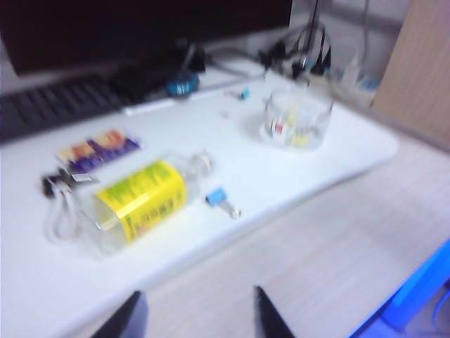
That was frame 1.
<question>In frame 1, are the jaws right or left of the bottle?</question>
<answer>right</answer>
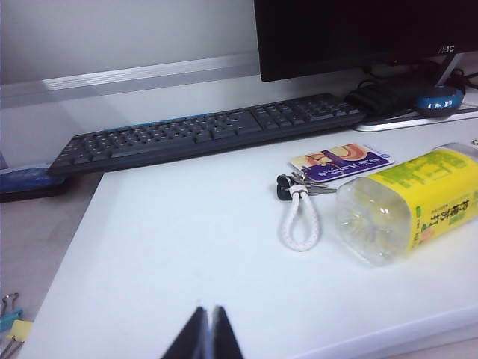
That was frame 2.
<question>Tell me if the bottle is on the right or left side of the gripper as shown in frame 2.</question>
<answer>right</answer>
